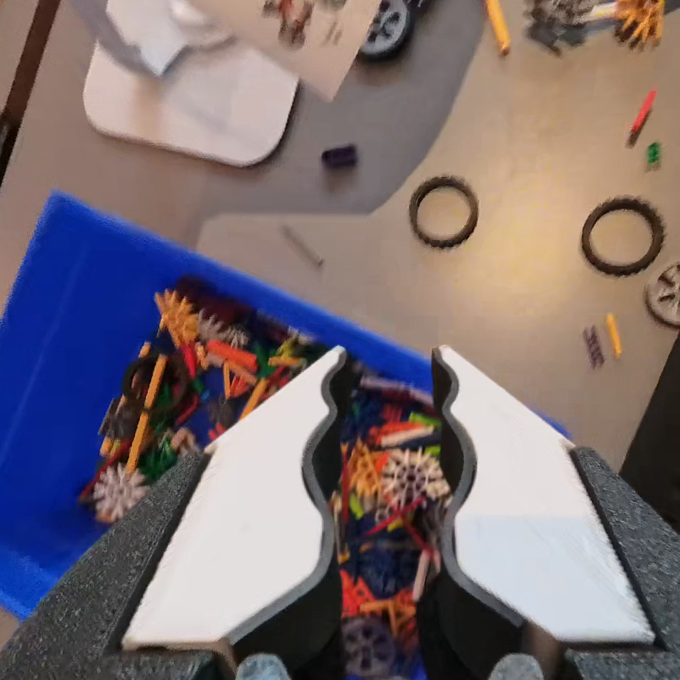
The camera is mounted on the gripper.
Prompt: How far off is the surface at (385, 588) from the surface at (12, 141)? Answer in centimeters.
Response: About 45.3 cm

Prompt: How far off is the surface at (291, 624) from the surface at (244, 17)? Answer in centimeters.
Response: About 24.9 cm

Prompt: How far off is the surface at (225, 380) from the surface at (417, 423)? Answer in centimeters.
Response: About 13.8 cm

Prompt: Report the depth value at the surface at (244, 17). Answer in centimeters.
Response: About 24.0 cm

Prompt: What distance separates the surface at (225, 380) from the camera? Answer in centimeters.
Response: About 34.8 cm

